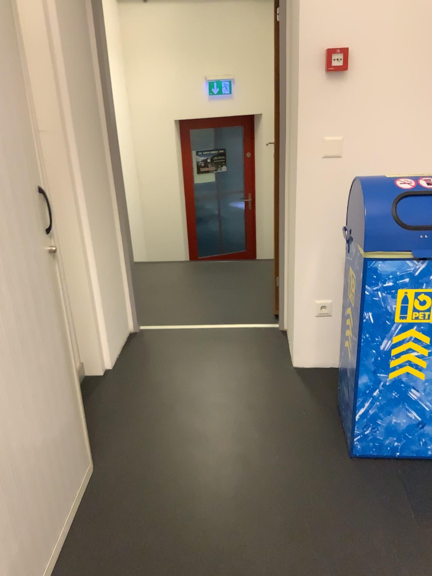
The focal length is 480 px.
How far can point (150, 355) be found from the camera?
2762mm

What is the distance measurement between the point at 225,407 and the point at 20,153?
147cm

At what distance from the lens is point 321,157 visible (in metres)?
2.17

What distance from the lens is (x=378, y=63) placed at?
200cm

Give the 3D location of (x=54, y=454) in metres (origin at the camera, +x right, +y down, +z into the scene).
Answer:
(-0.52, 0.56, 1.57)

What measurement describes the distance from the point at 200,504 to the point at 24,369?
849 mm

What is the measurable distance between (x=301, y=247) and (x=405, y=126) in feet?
2.39

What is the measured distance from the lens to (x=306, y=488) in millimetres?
1801

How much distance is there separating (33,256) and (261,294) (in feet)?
7.46

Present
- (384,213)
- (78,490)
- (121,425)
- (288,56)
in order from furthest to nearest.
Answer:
(121,425) → (288,56) → (78,490) → (384,213)

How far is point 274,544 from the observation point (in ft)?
5.23

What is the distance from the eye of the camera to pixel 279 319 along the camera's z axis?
2.91m

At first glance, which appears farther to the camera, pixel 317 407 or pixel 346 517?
pixel 317 407

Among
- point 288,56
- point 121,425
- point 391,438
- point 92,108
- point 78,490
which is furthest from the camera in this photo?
point 92,108

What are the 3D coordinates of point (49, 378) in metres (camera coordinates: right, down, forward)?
(-0.53, 0.31, 1.54)

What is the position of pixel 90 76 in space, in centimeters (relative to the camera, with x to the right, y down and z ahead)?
(-60, -99, 231)

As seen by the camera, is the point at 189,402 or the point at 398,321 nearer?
the point at 398,321

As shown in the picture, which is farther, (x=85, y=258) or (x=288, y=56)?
(x=85, y=258)

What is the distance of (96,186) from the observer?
96.6 inches

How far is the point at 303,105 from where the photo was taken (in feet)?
6.90

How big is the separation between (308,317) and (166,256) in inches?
106

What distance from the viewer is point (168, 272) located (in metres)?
4.05

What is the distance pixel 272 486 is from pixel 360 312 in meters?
0.73
